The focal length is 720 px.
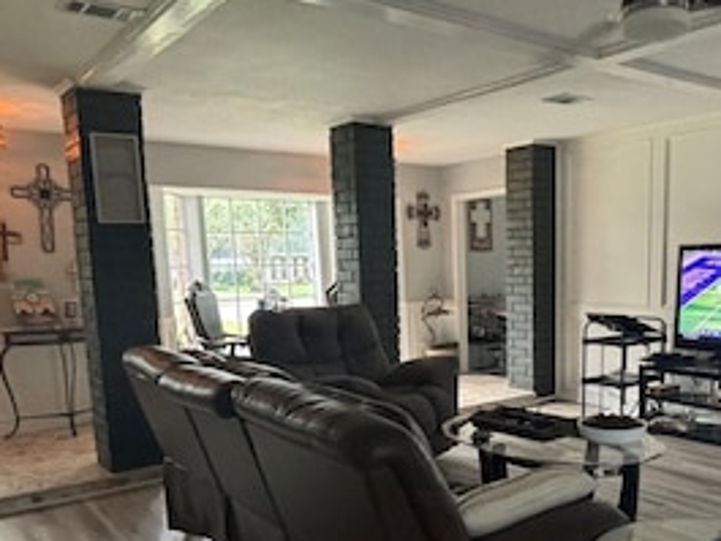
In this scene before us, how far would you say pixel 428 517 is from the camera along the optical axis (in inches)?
63.8

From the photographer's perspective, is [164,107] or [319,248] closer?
[164,107]

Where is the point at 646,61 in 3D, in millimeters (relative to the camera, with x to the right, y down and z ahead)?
(1531, -1092, 3769)

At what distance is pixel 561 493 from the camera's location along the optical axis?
1927 mm

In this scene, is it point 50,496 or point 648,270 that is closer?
point 50,496

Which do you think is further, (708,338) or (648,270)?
(648,270)

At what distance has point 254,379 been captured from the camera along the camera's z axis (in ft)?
7.41

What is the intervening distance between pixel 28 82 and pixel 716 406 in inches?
180

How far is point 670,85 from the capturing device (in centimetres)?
422

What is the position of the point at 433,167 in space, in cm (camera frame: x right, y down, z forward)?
(88, -110, 809)

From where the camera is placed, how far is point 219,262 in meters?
7.01

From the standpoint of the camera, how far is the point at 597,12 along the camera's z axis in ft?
10.3

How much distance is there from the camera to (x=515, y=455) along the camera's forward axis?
120 inches

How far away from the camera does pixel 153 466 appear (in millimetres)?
4553

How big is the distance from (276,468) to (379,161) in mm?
3868

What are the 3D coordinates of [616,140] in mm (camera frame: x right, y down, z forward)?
(2143, -1059, 5848)

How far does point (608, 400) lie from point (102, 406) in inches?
153

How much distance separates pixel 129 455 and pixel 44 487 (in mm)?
469

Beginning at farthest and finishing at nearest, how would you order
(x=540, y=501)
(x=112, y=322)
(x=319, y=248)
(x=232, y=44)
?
(x=319, y=248), (x=112, y=322), (x=232, y=44), (x=540, y=501)

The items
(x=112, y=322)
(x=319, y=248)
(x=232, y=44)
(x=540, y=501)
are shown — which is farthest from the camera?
(x=319, y=248)

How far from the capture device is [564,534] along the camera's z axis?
1791mm

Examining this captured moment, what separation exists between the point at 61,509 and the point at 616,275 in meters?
4.38

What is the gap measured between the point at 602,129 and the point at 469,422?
10.6ft
